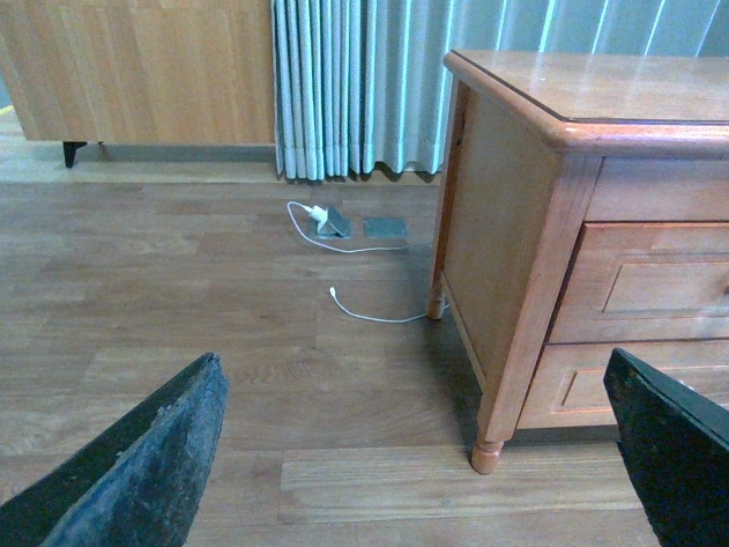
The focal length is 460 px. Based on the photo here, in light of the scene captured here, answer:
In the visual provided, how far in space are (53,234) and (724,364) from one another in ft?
4.739

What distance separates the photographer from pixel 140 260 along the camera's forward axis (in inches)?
44.18

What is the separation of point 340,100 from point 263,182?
37.1 centimetres

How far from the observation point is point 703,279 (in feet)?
1.547

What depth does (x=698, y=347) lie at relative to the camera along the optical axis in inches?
20.80

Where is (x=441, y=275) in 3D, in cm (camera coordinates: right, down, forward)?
(15.0, 0.5, 89.8)

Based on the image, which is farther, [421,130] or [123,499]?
[421,130]

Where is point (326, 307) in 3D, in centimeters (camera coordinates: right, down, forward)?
(-8.3, 7.3, 100.3)

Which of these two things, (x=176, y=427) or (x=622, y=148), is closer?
(x=176, y=427)

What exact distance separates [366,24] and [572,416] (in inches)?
46.21

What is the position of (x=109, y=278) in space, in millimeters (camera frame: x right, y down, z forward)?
(-590, 11, 1059)

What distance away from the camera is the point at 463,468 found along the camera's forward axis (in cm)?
67.9

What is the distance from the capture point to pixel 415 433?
73.2cm

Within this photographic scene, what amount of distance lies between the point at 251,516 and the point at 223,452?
115mm

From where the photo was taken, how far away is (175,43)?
4.448 ft

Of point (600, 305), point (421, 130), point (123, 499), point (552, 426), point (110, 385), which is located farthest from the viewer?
point (421, 130)

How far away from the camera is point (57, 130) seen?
1.506 m

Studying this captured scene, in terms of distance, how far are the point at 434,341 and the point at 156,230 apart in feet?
2.690

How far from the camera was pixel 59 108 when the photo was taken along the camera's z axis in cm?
146.4

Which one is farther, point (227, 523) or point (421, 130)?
point (421, 130)

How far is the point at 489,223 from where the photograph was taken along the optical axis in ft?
1.943

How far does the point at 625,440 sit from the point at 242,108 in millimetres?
1560

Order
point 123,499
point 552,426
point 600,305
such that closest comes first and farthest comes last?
point 123,499
point 600,305
point 552,426
